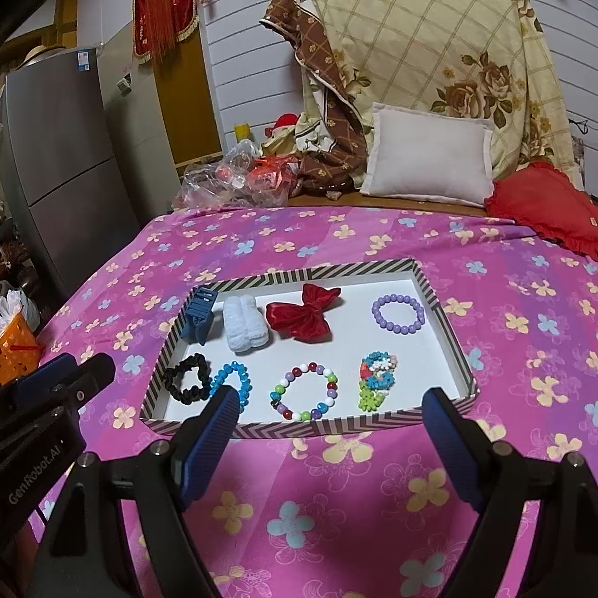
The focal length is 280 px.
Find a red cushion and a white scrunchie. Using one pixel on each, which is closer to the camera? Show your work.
Red cushion: at (557, 208), depth ≈ 46.0 cm
White scrunchie: at (246, 323), depth ≈ 31.4 cm
Depths: 31.4 < 46.0
Closer to the camera: white scrunchie
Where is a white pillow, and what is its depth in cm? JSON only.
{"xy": [430, 157], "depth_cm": 69.8}
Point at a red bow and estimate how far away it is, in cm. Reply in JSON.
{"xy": [304, 313], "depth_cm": 33.4}
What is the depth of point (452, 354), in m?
0.27
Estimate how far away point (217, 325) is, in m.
0.37
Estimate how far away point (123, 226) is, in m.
1.13
